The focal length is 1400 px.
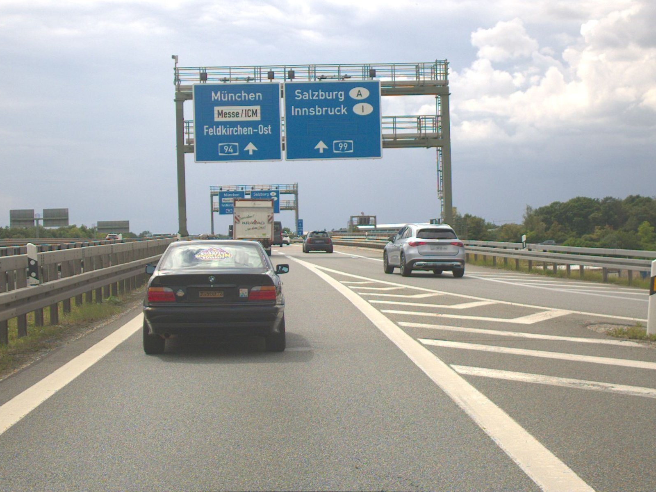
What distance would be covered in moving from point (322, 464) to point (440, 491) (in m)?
1.11

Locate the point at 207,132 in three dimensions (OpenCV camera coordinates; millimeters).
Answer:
(-6548, -6128, 75937)

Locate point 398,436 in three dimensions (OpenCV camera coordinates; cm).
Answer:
(52, 139, 1031)

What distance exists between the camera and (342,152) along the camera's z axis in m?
76.4

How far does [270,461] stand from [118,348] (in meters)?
8.87

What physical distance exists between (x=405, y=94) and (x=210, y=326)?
207 feet

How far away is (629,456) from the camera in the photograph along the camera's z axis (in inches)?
369

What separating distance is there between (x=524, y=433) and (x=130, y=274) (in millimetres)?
18235

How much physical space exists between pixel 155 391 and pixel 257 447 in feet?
11.4

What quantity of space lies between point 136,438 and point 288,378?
4207 millimetres

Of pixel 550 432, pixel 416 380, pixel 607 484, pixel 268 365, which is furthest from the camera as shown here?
pixel 268 365

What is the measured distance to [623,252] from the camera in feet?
135

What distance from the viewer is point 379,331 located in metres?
20.5

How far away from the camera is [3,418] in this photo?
11.3 m

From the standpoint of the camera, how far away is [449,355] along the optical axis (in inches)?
647

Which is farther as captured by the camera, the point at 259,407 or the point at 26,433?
the point at 259,407

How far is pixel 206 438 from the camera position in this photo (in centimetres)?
1026

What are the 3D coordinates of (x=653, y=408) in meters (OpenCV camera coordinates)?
(2.71, 1.34, 11.76)

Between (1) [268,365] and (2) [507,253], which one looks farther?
(2) [507,253]

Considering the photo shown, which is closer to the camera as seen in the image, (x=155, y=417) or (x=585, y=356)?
(x=155, y=417)

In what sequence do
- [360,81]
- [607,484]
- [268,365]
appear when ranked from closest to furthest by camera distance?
[607,484] → [268,365] → [360,81]

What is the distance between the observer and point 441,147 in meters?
77.3

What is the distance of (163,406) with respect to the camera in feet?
39.4
